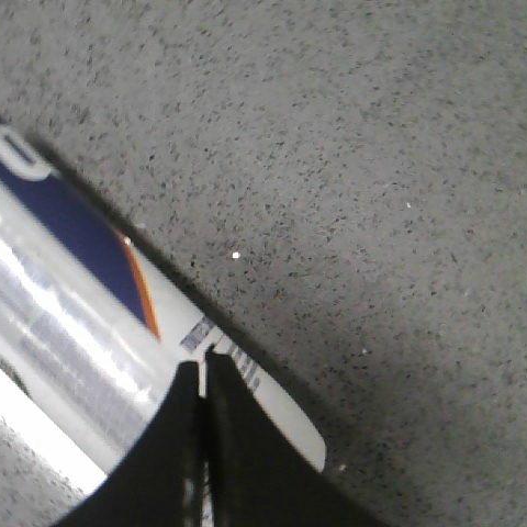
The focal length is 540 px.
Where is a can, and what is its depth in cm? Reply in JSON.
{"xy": [54, 291], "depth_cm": 20.0}
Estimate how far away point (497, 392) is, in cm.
28.0
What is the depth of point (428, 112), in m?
0.309
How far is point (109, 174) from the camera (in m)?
0.286
